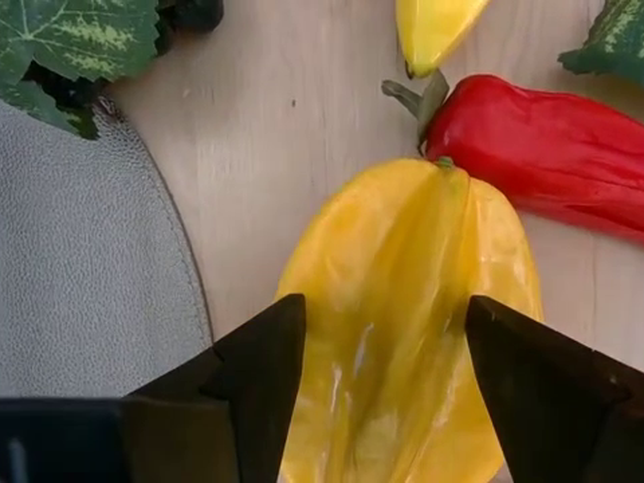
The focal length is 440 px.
how far is the yellow ridged fruit at <403, 269> off the gripper centerline, left or right? Tell me briefly.
0.4 cm to the right or so.
how far the grape leaf at <34, 39> from gripper fingers
Tell me briefly.
Around 11.5 cm to the grape leaf at <34, 39>.
What is the forward (approach-axis) distance from the jaw tips to the red chili at <584, 160>? Tell me briefly.
Approximately 3.0 cm.
Up-down offset from the TCP line to the yellow ridged fruit at <403, 269>, per the wrist camera? Tell me briefly.
Approximately 1.3 cm up.
What is the distance between the camera and the yellow ridged fruit at <403, 269>? Tell me briefly.
The depth is 10.8 cm.
In the gripper's camera frame: up or down to point at the red chili at <584, 160>? Tell me briefly.
Go up.
Is the red chili at <584, 160> positioned to the left or right of the gripper in this frame? Tell me briefly.
Right, as far as I can tell.
